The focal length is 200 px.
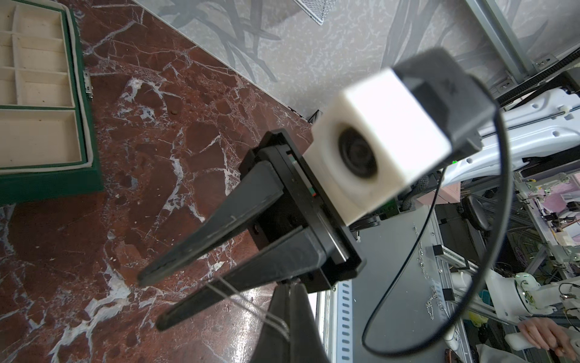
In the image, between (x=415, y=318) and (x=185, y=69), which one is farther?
(x=415, y=318)

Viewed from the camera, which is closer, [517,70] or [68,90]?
[68,90]

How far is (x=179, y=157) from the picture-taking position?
33.9cm

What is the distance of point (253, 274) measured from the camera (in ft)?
0.321

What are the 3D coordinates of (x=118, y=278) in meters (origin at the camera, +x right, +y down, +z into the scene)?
(-0.204, 0.109, 0.243)

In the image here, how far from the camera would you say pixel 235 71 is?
49.4 cm

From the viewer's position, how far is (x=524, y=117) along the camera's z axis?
263 mm

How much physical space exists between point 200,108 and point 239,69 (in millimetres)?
228

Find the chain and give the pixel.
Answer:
[255, 312]

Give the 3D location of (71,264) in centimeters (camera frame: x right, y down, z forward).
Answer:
(-24.3, 8.8, 22.7)

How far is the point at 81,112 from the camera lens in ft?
0.773

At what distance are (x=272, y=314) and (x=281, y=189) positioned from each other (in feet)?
0.200

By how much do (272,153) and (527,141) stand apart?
13.67 inches

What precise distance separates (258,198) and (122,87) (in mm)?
369

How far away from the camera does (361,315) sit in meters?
0.414

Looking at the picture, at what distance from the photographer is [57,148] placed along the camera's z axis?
0.228 meters

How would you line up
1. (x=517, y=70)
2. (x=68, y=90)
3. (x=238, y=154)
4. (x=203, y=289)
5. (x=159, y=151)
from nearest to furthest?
1. (x=203, y=289)
2. (x=68, y=90)
3. (x=159, y=151)
4. (x=238, y=154)
5. (x=517, y=70)

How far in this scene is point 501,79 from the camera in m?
0.488
